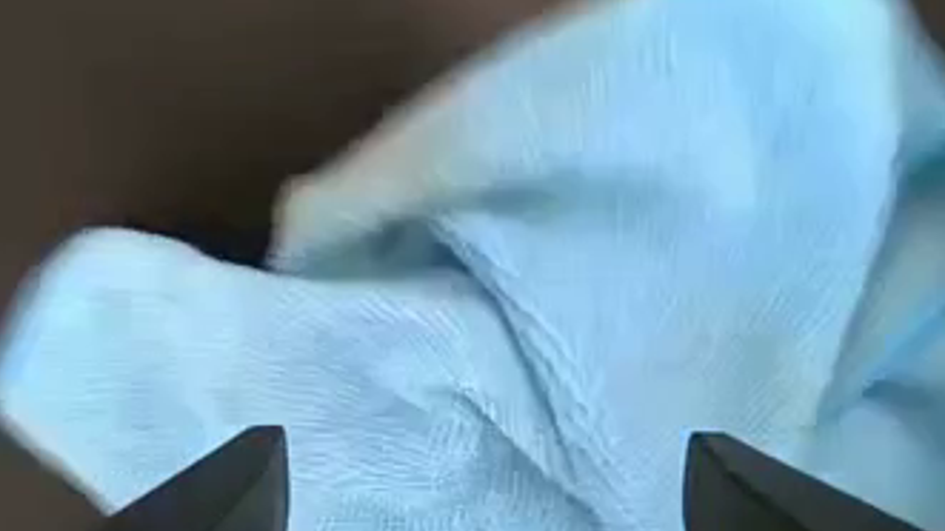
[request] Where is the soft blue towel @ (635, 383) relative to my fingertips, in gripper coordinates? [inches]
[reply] 1.3 in right; 0.9 in down; 2.7 in forward.
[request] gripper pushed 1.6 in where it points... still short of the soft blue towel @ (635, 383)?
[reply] Yes.
